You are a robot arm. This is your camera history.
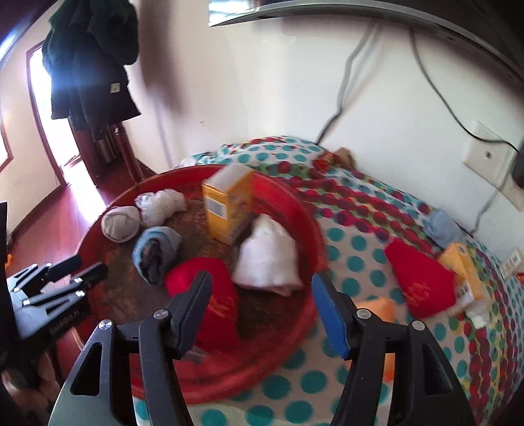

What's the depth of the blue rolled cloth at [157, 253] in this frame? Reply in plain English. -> The depth is 18.7 cm.
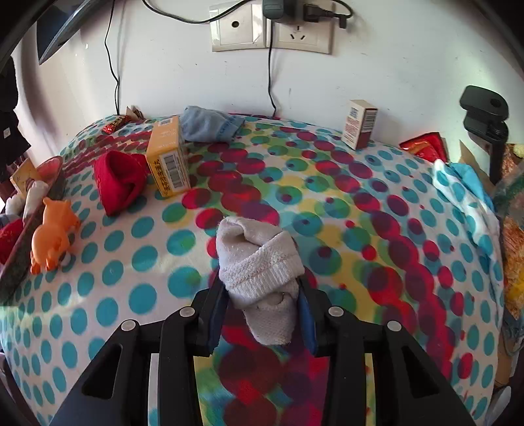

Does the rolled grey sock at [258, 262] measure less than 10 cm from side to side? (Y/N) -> Y
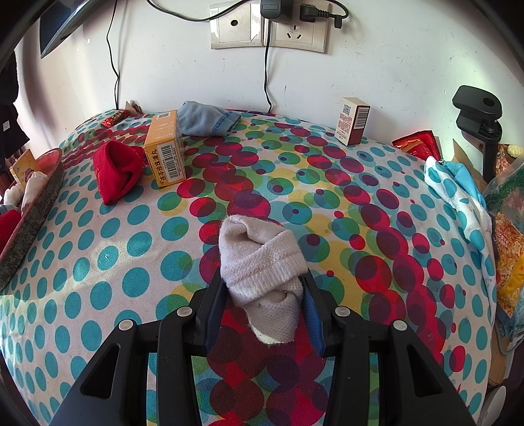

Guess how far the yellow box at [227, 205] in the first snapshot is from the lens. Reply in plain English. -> Its depth is about 19.9 cm.
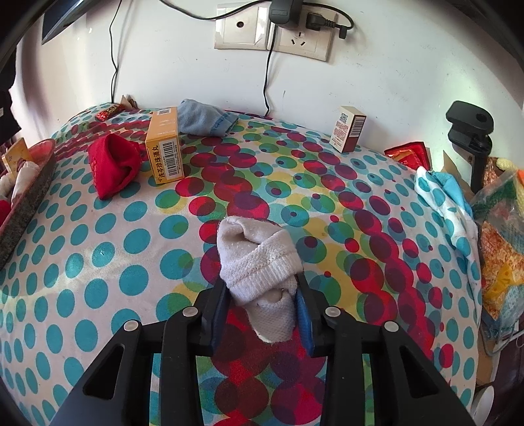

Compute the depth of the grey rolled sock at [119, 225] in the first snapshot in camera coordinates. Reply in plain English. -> I'd estimate 22.7 cm.
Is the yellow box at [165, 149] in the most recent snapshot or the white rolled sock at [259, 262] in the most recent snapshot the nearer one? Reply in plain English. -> The white rolled sock, I think.
